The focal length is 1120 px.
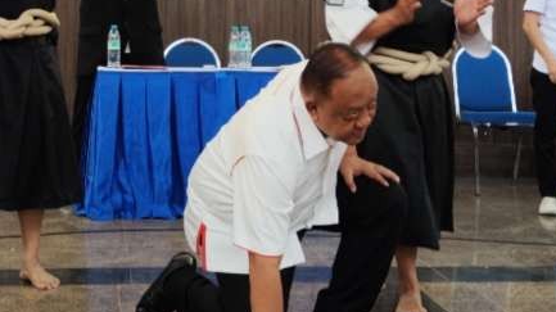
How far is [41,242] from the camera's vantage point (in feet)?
15.8

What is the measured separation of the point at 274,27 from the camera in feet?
24.0

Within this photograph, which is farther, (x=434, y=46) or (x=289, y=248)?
(x=434, y=46)

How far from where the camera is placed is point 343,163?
2976 mm

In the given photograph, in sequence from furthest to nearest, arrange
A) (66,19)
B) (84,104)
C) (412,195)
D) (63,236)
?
(66,19)
(84,104)
(63,236)
(412,195)

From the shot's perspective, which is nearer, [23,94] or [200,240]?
[200,240]

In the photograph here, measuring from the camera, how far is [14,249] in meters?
4.61

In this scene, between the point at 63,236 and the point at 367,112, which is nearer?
the point at 367,112

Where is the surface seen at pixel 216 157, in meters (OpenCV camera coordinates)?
(-0.16, 0.00, 2.83)

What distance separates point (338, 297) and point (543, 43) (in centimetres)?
309

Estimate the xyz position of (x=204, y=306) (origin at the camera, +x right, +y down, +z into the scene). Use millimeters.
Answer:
(-199, 407, 3043)

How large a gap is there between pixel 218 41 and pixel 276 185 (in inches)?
189

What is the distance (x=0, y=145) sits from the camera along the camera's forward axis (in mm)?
3675

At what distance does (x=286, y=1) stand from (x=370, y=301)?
14.5 ft

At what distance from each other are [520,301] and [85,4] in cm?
308

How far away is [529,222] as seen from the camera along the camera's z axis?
18.4ft

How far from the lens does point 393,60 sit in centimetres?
331

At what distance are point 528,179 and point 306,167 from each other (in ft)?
16.1

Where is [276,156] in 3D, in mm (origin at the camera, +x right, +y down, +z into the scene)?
(-4, 0, 2544)

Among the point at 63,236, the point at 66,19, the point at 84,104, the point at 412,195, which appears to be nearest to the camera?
the point at 412,195

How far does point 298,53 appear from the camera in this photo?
6.65 metres

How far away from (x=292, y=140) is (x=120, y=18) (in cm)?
354

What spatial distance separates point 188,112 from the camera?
5.58 m
